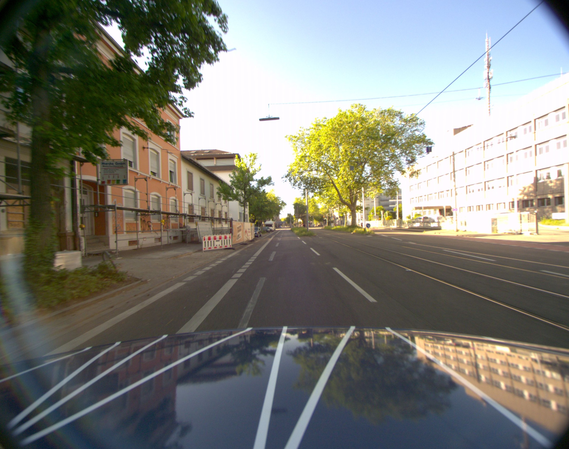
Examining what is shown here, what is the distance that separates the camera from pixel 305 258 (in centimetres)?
983

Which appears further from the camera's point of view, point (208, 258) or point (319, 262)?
point (208, 258)

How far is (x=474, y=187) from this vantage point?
1987 inches

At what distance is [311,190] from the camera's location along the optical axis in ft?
132

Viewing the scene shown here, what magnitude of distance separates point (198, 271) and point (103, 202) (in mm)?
7444

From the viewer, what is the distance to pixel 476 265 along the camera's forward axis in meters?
7.01

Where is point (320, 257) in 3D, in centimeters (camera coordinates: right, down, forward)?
(169, 151, 966)

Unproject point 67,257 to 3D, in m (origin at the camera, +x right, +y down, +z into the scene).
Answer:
(-6.10, 0.87, 5.60)

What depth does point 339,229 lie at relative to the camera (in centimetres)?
3909

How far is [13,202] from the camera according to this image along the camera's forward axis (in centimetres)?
605

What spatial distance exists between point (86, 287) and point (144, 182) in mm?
10775

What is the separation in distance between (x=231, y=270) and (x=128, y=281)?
3.13 meters

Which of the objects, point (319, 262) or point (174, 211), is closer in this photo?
point (319, 262)

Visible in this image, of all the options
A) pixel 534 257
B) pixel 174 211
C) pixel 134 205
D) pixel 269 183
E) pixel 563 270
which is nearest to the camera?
pixel 563 270

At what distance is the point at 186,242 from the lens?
697 inches

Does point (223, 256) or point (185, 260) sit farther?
point (223, 256)

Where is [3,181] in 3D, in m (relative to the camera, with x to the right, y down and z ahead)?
(-8.48, -1.36, 6.00)

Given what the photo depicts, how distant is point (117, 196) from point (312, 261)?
37.3ft

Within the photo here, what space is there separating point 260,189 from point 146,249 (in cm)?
1250

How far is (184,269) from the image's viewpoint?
8081 millimetres

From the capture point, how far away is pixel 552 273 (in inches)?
230

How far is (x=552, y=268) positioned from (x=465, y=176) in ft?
196

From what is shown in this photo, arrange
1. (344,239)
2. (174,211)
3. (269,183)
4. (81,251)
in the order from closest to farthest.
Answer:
(81,251), (174,211), (344,239), (269,183)
